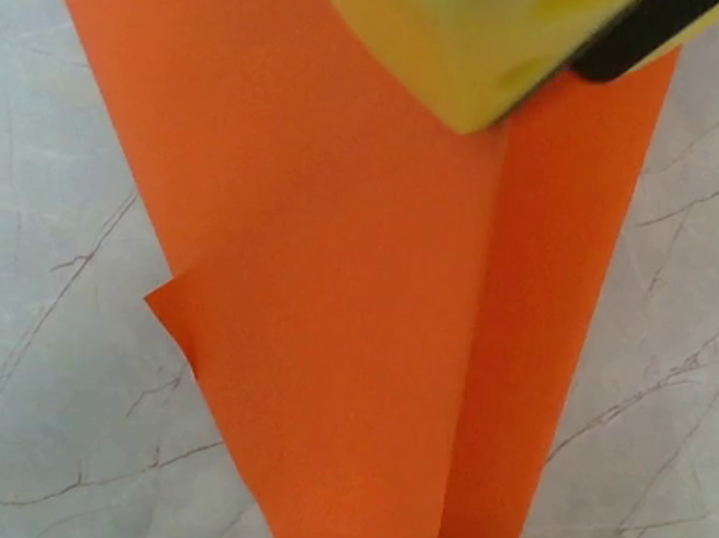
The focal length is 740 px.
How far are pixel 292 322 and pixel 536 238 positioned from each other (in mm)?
39

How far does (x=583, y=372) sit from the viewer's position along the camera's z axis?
0.352 feet

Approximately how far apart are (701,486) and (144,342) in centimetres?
9.3

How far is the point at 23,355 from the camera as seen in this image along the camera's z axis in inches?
5.32

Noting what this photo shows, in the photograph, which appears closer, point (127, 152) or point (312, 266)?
point (312, 266)

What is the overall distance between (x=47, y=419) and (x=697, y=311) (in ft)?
0.359

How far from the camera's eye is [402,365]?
0.104 meters

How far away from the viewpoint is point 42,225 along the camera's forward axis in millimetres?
141

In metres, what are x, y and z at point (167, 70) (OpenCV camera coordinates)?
(-0.034, -0.035, 0.138)

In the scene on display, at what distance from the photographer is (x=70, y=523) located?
125 millimetres

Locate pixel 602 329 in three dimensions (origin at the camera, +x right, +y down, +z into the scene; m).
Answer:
(0.037, 0.009, 0.108)

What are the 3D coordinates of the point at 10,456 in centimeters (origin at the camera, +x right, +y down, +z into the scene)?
(-6.1, 3.3, 13.1)

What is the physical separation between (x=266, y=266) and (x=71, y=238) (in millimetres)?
42

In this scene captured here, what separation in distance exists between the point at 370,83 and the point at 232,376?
0.051 meters

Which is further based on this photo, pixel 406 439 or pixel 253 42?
pixel 253 42

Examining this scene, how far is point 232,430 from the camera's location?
119 millimetres

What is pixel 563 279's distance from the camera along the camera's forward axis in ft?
0.343

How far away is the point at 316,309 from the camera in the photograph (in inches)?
4.39

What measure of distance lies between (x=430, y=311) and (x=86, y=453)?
0.067 m

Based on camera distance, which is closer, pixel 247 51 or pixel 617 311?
pixel 617 311

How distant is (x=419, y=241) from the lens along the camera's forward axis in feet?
0.344
